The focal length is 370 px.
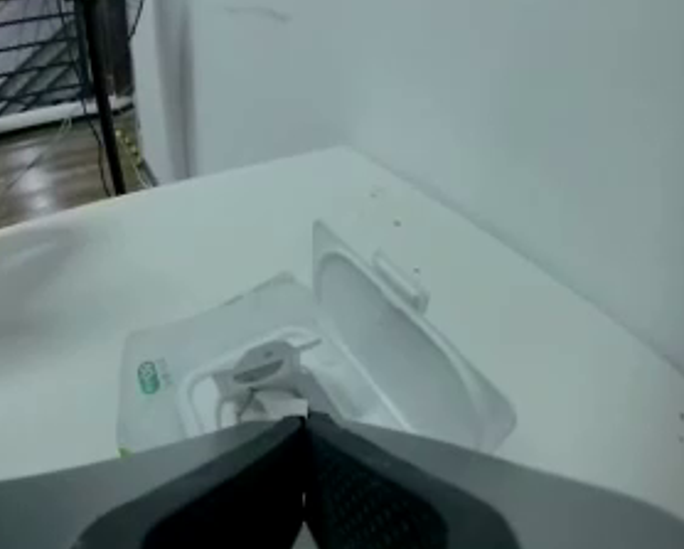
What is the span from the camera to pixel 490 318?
25.7 centimetres

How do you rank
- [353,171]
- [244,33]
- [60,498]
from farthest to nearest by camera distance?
[244,33]
[353,171]
[60,498]

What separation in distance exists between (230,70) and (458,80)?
527 mm

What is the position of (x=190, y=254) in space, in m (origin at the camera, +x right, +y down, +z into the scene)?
(-0.115, -0.014, 0.268)

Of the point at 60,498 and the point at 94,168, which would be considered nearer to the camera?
the point at 60,498

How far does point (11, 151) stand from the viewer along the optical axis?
179.9 cm

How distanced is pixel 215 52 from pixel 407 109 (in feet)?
1.793

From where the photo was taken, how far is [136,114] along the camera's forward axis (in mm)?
1548

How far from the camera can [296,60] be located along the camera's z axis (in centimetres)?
47.6

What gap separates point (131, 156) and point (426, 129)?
2.010m

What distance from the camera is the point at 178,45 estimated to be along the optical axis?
0.842 m

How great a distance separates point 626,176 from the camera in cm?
22.7

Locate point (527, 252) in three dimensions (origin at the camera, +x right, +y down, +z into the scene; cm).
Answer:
(16.4, -1.7, 31.3)

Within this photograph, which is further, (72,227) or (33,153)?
(33,153)

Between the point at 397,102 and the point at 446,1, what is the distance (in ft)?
0.376

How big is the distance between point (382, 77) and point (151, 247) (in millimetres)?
296

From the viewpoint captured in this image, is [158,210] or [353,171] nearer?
[158,210]

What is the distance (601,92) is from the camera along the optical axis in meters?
0.219

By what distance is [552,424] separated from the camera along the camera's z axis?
0.656 feet

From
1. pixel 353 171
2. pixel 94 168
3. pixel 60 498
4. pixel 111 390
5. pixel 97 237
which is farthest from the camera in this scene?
pixel 94 168

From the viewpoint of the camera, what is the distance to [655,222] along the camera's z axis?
0.723ft

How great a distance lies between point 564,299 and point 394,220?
159mm

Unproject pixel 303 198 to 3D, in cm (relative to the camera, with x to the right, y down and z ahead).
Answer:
(-3.6, -7.3, 34.7)
